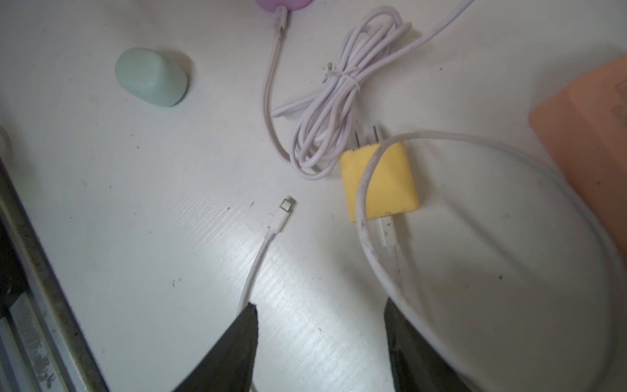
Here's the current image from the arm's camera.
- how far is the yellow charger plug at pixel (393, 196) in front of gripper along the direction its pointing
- 2.1 inches
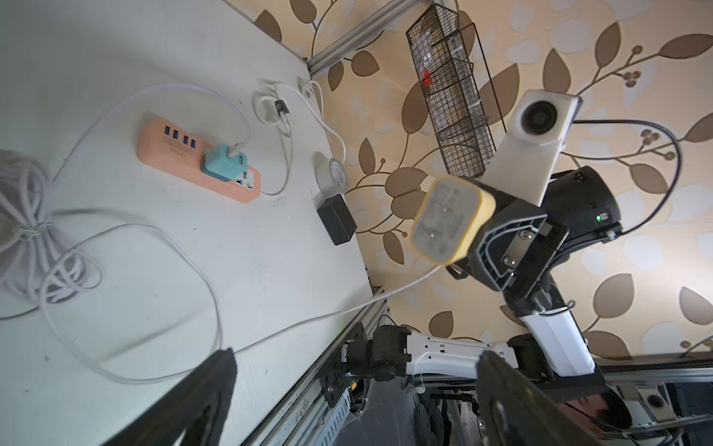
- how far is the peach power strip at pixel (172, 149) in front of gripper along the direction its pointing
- 9.8 inches
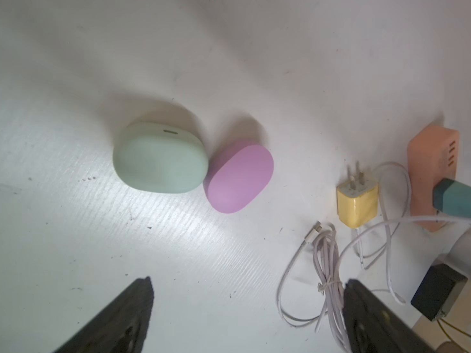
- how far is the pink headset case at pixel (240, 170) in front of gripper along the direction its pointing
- 3.2 inches
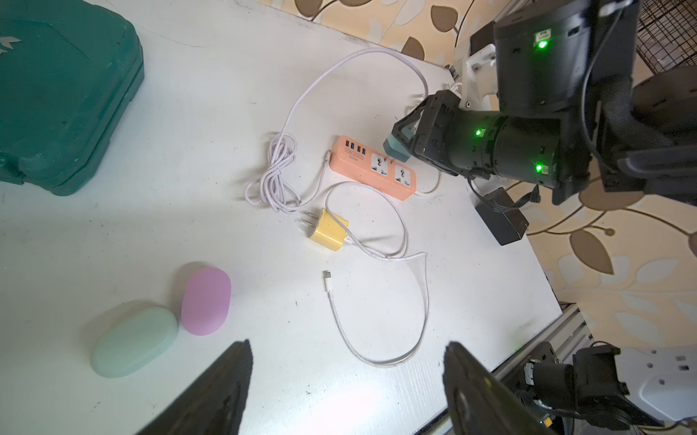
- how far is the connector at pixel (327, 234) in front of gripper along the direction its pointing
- 8.4 inches
